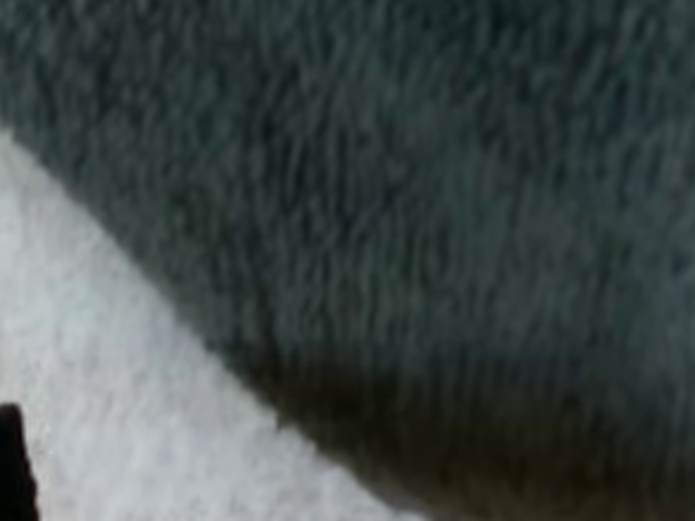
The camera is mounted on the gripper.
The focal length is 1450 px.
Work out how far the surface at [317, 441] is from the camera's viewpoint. 5.6 inches.
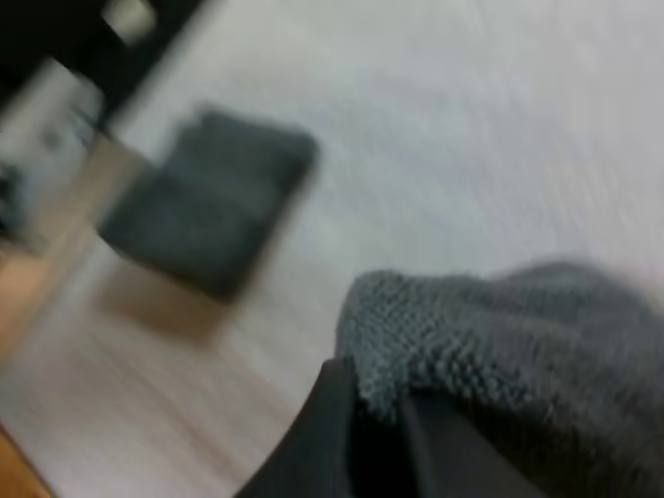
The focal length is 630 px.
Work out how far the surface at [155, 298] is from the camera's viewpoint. 18.5 inches.
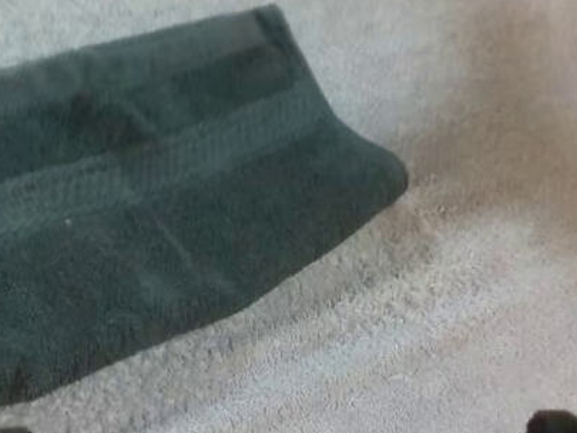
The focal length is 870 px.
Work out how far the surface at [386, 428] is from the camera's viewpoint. 16.9 inches.
